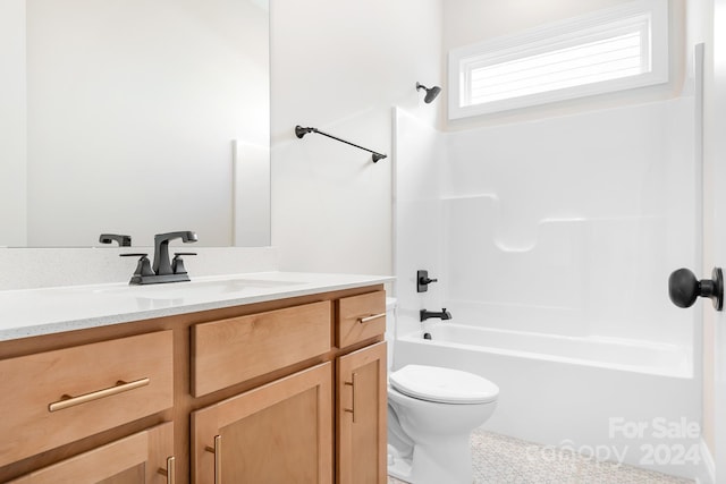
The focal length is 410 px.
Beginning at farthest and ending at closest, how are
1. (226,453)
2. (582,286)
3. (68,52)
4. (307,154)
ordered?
(582,286) > (307,154) > (68,52) > (226,453)

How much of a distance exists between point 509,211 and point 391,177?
1027 mm

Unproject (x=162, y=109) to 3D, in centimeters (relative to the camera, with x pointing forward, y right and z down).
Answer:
(134, -65, -43)

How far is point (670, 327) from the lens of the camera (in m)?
2.47

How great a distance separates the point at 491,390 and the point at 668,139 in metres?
2.04

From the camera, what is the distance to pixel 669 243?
2.51 metres

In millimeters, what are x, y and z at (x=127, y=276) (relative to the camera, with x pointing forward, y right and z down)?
(1220, -699, 101)

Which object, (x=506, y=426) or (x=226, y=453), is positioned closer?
(x=226, y=453)

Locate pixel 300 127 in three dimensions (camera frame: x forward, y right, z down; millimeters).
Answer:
(1818, -279, -507)

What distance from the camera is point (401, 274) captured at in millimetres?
2600

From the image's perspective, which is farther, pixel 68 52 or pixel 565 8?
pixel 565 8

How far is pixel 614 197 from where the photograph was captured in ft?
8.82

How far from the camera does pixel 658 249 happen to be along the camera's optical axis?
2.54 m

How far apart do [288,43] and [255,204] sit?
74 cm

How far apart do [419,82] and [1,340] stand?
2856 millimetres

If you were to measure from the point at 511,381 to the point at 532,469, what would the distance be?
17.3 inches

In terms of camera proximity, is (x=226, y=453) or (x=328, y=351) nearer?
(x=226, y=453)

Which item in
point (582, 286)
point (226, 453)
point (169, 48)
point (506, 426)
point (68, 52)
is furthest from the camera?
point (582, 286)

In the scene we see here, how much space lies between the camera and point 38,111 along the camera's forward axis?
106 cm

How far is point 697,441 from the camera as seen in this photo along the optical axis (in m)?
1.87

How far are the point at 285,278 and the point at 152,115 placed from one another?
2.23 feet

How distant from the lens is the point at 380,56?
2475 mm

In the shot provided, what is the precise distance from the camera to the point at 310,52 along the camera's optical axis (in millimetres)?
1908
